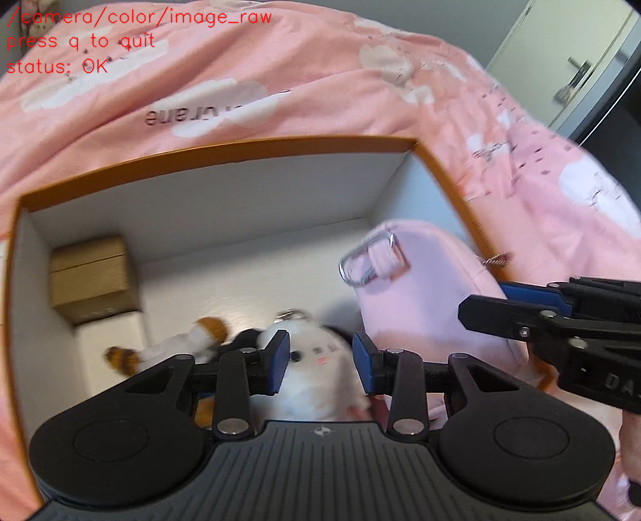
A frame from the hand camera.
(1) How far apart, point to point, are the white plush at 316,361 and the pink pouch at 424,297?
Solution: 7.1 cm.
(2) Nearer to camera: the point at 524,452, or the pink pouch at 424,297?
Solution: The point at 524,452.
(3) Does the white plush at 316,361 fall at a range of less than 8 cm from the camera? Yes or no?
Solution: No.
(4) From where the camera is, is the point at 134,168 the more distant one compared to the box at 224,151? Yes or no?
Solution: No.
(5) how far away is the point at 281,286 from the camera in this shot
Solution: 24.7 cm.
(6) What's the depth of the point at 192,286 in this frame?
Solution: 22.3 cm.
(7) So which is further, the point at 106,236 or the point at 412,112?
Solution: The point at 412,112.
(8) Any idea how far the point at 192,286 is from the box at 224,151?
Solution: 11.5 cm.
